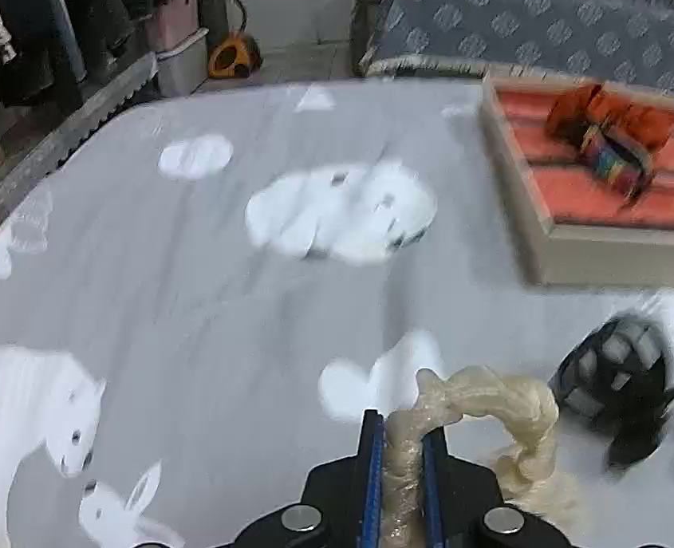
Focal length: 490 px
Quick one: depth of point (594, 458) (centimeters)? roughly 15.8 cm
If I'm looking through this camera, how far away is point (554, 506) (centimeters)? roughly 11.1 cm
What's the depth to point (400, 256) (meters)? roughly 0.257 m
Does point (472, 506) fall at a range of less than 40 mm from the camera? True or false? false
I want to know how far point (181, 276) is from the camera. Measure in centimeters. roughly 26.0 cm
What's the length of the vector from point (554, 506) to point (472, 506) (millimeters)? roughly 52 mm
